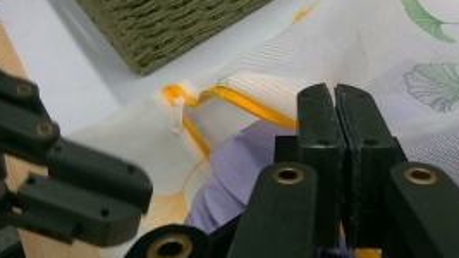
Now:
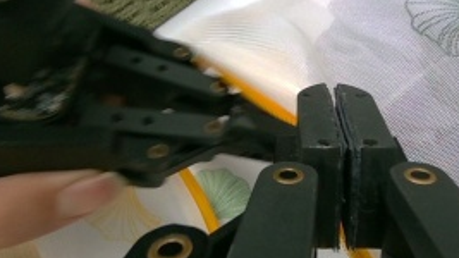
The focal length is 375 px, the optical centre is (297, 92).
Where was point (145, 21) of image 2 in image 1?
[202, 29]
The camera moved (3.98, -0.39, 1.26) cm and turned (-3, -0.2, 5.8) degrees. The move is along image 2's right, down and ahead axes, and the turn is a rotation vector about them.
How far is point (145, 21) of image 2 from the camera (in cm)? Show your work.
Match in image 1: (202, 29)
Lens distortion: small
With the camera's turn undone = (202, 29) rotated by (3, 0.2, -5.8) degrees = (196, 19)
Parallax in x = 196 - 145 = 51 px
Pixels from centre = 196 - 297 = -101 px
Depth = (focal length * move right - pixels from centre * move ahead) / parallax = (375 * 3.98 - (-101) * 1.26) / 51 = (1492.5 - (-127.26)) / 51 = 1619.76 / 51 = 31.8 cm
